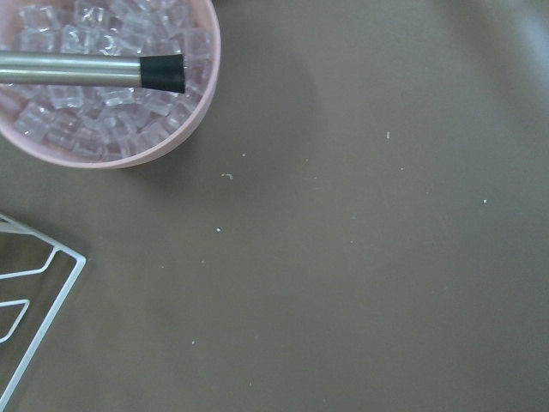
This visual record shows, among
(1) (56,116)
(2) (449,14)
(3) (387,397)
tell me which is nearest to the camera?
(1) (56,116)

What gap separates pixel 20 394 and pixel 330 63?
426mm

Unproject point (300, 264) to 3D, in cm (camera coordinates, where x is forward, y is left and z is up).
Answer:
(37.1, -2.4, -5.2)

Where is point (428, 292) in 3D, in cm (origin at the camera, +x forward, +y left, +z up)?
(36.6, -14.1, -7.7)

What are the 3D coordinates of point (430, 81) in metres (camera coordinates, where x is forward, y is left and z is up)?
(0.387, -0.151, 0.123)

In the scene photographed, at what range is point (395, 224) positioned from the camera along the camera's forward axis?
0.373 metres

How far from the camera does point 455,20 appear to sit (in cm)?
39.3

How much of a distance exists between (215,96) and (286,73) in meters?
0.072

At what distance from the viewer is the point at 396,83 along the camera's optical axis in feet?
1.270

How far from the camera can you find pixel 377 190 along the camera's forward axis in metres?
0.377

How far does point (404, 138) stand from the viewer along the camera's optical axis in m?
0.381

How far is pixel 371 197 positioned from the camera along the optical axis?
37.6 cm

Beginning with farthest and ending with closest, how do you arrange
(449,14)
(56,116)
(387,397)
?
1. (449,14)
2. (387,397)
3. (56,116)

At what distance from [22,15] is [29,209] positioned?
17.1 centimetres

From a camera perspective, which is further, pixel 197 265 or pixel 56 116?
pixel 197 265

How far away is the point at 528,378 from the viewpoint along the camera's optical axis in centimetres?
35.7

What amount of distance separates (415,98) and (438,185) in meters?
0.088

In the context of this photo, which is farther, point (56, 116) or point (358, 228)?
point (358, 228)

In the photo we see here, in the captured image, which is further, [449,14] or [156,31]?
[449,14]

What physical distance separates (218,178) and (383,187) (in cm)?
15.7

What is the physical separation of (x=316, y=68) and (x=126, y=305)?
28.9 cm

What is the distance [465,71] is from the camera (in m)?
0.387

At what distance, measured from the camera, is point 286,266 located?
0.371 meters
